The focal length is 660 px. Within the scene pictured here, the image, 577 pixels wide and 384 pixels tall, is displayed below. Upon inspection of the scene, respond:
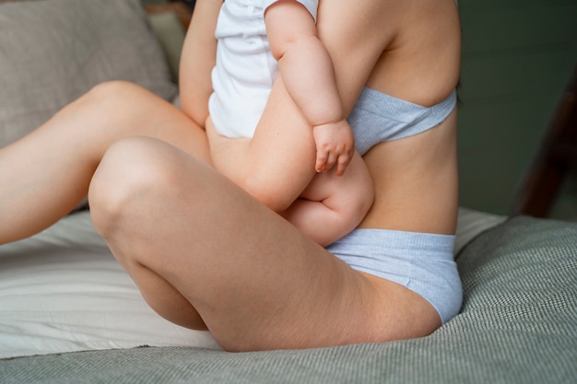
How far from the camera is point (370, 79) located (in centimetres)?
103

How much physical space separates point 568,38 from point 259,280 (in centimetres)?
292

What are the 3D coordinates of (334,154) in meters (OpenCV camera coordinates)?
(0.06, -0.05, 0.90)

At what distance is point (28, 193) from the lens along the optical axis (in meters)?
1.14

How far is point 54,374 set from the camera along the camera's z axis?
0.83 m

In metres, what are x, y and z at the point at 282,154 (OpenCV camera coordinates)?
(-0.01, -0.05, 0.93)

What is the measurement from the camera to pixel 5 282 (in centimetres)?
114

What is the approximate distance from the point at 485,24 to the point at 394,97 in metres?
2.31

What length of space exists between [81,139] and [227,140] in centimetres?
27

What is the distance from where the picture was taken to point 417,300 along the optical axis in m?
1.04

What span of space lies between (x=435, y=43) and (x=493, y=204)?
96.2 inches

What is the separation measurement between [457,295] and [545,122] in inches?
98.3

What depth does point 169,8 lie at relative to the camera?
2312 millimetres

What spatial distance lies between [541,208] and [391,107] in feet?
7.97

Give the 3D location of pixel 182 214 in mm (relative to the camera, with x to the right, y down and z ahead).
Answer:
(-130, 27, 810)

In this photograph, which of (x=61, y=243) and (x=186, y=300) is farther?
(x=61, y=243)

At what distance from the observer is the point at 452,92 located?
43.2 inches

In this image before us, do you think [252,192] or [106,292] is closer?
[252,192]

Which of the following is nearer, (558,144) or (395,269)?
(395,269)

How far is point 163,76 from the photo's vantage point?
1.87 m

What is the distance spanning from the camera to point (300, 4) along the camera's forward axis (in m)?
0.92

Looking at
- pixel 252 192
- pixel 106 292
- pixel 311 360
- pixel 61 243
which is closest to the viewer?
pixel 311 360

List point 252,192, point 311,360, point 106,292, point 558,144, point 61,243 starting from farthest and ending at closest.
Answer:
point 558,144 > point 61,243 > point 106,292 > point 252,192 > point 311,360
